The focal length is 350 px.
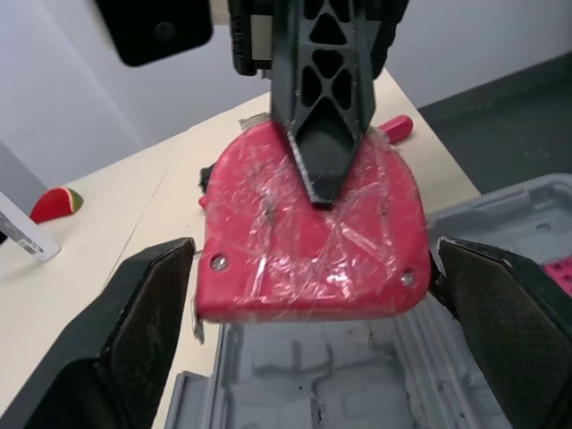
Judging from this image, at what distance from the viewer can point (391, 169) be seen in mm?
90

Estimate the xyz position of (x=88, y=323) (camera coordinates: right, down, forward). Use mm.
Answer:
(-35, 19, 60)

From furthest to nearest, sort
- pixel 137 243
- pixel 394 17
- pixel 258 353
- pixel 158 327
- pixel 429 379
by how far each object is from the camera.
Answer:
pixel 137 243, pixel 258 353, pixel 429 379, pixel 394 17, pixel 158 327

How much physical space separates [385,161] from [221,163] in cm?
4.2

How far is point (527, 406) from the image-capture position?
0.07m

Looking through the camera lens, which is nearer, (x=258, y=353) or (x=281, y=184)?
(x=281, y=184)

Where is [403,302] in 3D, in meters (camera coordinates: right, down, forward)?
(0.027, 0.020, 0.081)

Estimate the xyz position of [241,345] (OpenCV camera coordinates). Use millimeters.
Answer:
(-31, 88, 235)

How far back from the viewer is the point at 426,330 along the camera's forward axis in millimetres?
182

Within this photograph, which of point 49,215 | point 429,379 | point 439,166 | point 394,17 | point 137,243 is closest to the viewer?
point 394,17

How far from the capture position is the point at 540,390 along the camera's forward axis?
6.2 cm

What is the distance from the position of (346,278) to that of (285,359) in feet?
0.50

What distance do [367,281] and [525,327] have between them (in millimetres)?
31

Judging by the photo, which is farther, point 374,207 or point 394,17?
point 394,17

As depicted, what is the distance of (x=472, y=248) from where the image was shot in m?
0.09

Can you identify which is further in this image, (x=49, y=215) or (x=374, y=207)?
(x=49, y=215)

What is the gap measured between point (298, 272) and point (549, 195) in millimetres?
208

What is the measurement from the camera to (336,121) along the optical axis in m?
0.09

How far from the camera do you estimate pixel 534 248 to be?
7.66 inches

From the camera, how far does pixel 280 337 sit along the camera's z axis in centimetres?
22.8

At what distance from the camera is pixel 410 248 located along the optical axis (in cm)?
8.2

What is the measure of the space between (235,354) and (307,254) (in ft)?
0.58

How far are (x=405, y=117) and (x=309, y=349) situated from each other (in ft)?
0.82
